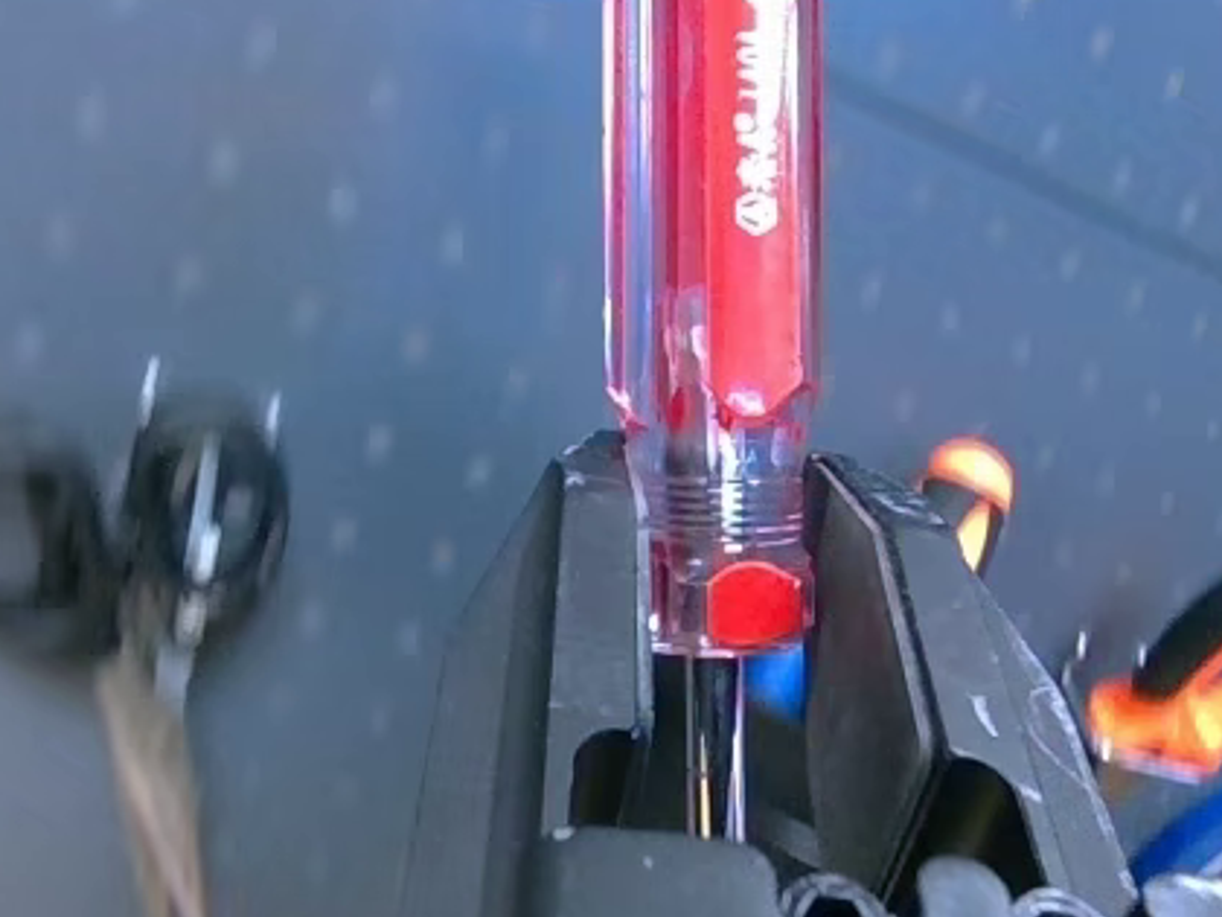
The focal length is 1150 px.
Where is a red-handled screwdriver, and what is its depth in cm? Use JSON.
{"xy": [708, 161], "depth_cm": 10.9}
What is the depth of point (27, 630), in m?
0.23
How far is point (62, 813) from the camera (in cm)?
27.6
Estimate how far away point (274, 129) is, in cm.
22.3
